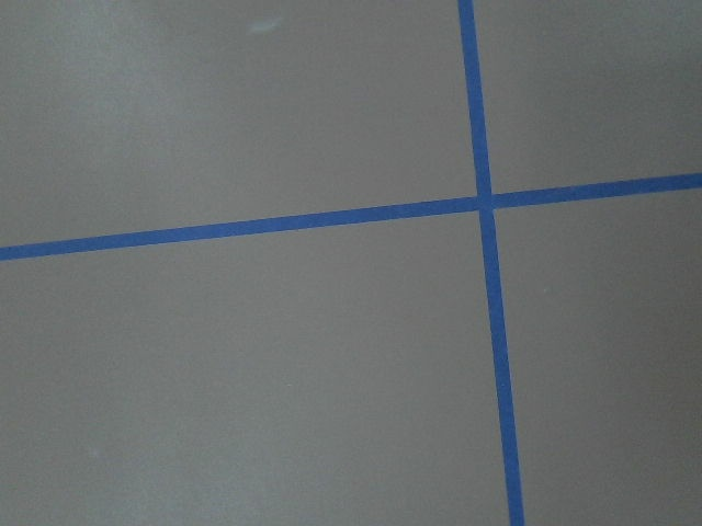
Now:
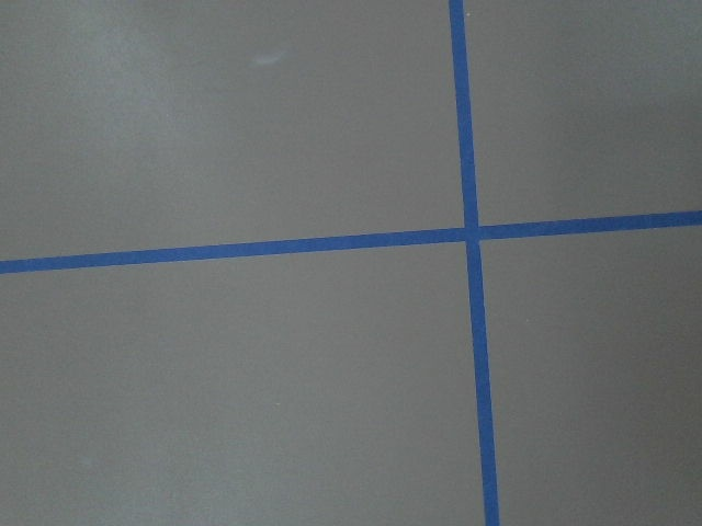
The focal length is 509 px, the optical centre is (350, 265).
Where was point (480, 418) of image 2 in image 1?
[499, 392]
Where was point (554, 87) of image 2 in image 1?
[567, 45]
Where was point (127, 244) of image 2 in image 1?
[125, 227]
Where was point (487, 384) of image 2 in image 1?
[504, 357]
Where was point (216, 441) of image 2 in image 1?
[226, 426]
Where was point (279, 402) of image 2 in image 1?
[290, 384]
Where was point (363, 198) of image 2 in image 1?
[370, 170]
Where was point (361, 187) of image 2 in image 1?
[368, 158]
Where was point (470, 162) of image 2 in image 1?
[481, 128]
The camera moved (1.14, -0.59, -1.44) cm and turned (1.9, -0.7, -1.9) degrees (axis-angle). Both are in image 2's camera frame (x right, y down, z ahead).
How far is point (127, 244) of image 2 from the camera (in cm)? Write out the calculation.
Match in image 1: (125, 227)
Lens distortion: small
Without the rotation = (125, 227) rotated by (-1.9, 0.7, 1.9) degrees = (134, 237)
Parallax in x = 134 - 127 = 7 px, too small to triangulate
Depth by eye: about 39.9 cm
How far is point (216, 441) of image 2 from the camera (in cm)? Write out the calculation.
Match in image 1: (226, 426)
Lens distortion: small
Without the rotation = (226, 426) rotated by (-1.9, 0.7, 1.9) degrees = (226, 440)
Parallax in x = 226 - 216 = 10 px
Pixels from centre = 226 - 350 = -124 px
Depth = (focal length * move right - pixels from centre * move ahead) / parallax = (509 * 1.14 - (-124) * (-1.44)) / 10 = (580.26 - 178.56) / 10 = 401.7 / 10 = 40.2 cm
